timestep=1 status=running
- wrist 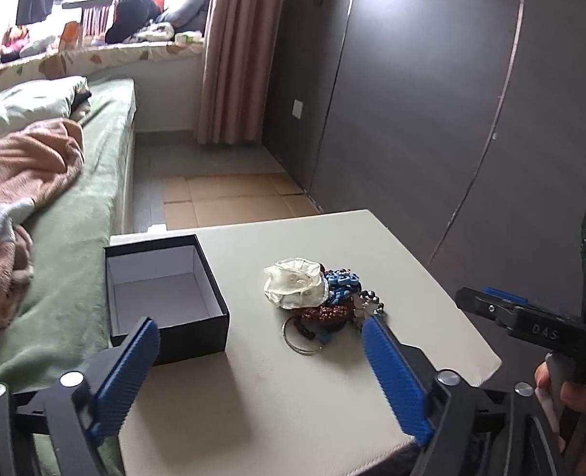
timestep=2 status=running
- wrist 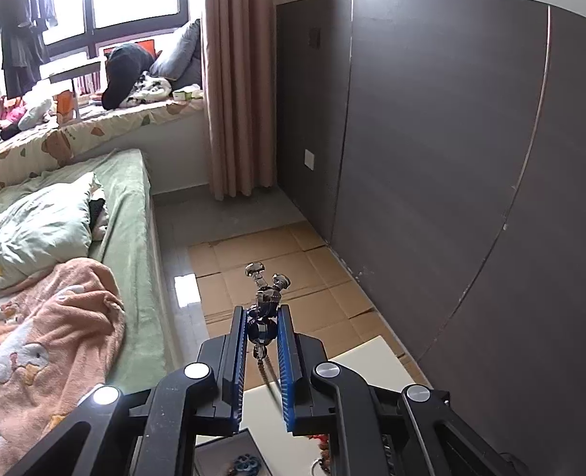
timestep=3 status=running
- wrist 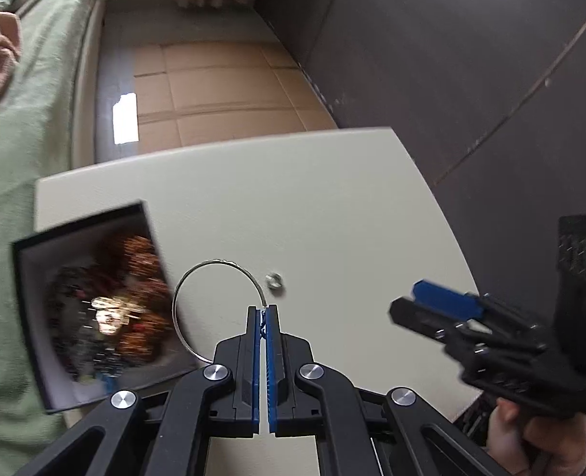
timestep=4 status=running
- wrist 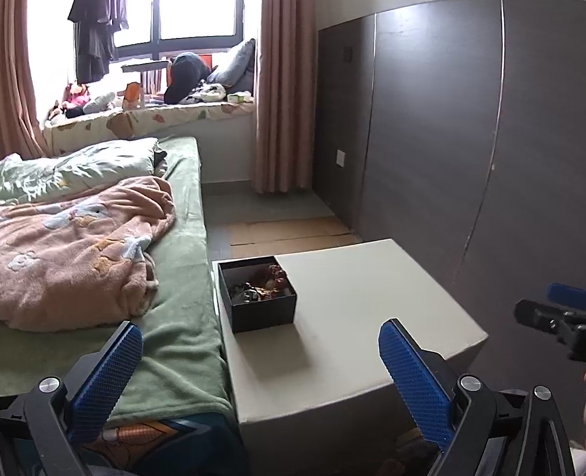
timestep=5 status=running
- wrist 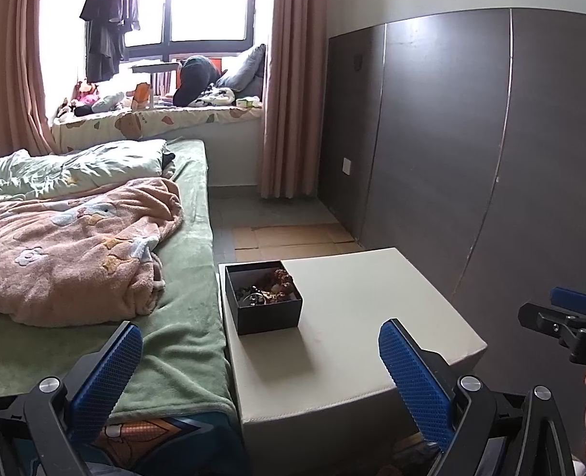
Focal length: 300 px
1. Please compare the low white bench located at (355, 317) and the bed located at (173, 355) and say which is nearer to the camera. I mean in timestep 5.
The bed
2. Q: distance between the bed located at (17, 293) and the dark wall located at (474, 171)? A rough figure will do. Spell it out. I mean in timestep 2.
Fifty-two inches
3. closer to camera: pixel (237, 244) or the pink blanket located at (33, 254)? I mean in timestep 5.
The pink blanket located at (33, 254)
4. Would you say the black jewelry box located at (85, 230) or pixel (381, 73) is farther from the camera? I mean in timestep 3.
Pixel (381, 73)
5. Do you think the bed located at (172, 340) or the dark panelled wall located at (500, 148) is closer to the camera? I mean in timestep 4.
The bed
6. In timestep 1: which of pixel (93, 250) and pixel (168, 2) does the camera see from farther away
Pixel (168, 2)
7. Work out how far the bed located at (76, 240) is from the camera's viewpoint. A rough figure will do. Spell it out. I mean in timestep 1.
Thirteen inches
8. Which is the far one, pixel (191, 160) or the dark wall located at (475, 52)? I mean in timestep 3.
The dark wall located at (475, 52)
